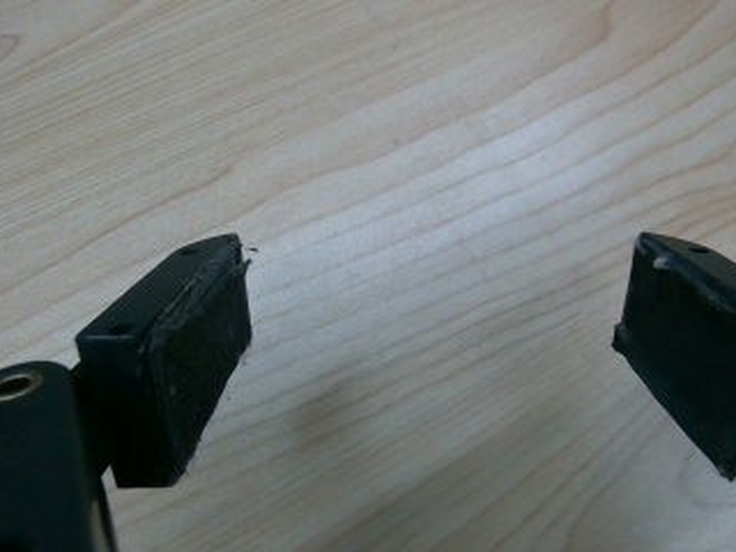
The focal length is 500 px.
Q1. depth check: the spot at pixel (442, 477) vs the spot at pixel (587, 148), which is farther
A1. The spot at pixel (587, 148).

Q2. distance camera the spot at pixel (380, 180)
Give it in millimeters.
A2. 143 mm.

Q3. Say the depth of the spot at pixel (72, 350). Give it in millimeters.
A3. 132 mm.

Q4. Along the viewing direction, how far away is the spot at pixel (617, 242) in millimeters?
A4. 126 mm.

